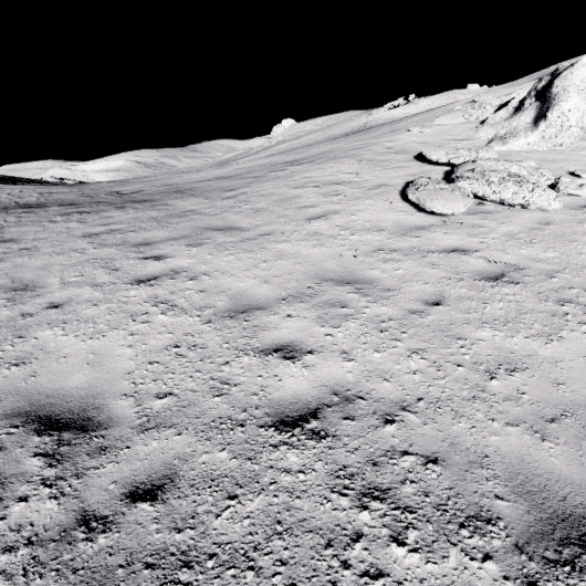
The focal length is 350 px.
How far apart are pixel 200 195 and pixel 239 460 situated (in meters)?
11.1

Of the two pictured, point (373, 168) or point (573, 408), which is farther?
point (373, 168)

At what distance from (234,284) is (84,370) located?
8.09ft

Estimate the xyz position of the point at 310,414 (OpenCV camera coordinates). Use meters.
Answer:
(0.17, 1.19, 3.45)

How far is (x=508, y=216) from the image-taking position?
24.8 ft

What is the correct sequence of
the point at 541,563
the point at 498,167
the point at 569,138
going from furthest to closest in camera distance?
the point at 569,138, the point at 498,167, the point at 541,563

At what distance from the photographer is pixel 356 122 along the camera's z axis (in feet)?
160

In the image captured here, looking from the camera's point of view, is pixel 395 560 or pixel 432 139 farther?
pixel 432 139

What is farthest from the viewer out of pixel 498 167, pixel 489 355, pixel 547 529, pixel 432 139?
pixel 432 139

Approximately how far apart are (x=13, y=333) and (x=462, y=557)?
593cm

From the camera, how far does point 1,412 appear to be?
3.78 metres

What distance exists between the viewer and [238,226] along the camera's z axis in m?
8.78

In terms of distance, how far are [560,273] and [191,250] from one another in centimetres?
667

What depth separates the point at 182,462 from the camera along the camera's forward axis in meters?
3.06

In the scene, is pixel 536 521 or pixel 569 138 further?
pixel 569 138

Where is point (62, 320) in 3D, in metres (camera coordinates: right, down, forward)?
(-3.40, 0.40, 5.34)

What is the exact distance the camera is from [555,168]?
394 inches

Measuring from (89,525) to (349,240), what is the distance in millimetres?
5996

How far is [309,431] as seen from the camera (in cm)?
326

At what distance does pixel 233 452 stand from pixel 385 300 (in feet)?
10.1

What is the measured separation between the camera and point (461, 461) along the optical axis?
2860 millimetres

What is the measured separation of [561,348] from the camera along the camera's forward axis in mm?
3993

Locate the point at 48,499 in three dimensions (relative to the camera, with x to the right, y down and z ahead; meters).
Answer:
(-1.94, 1.63, 2.84)
